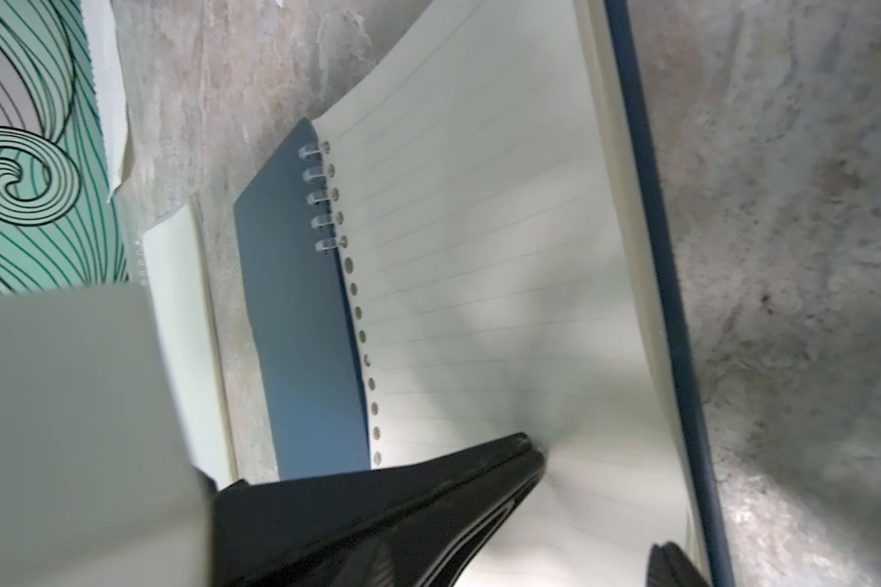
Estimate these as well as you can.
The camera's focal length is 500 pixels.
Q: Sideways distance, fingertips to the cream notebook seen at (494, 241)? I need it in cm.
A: Left by 0.5 centimetres
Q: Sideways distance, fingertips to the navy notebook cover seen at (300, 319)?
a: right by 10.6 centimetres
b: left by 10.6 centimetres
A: b
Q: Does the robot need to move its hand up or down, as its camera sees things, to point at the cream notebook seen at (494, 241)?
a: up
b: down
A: a
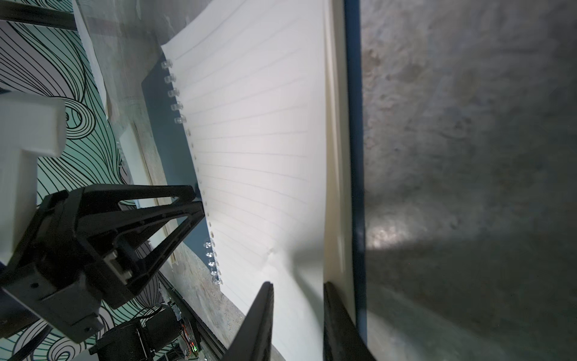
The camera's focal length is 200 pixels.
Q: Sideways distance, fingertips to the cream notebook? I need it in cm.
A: Left by 1.6 centimetres
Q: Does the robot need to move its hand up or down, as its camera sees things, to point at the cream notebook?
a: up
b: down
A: a
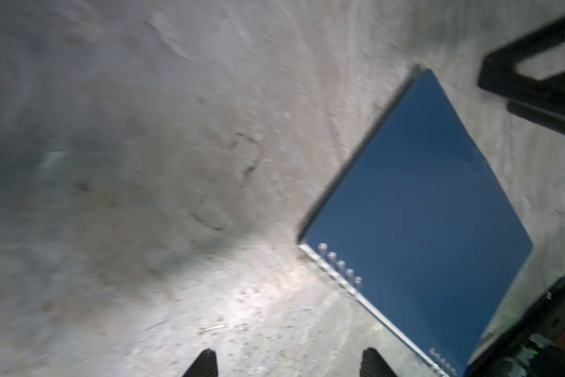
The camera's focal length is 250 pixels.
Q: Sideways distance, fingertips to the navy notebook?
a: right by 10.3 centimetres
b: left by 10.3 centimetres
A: a
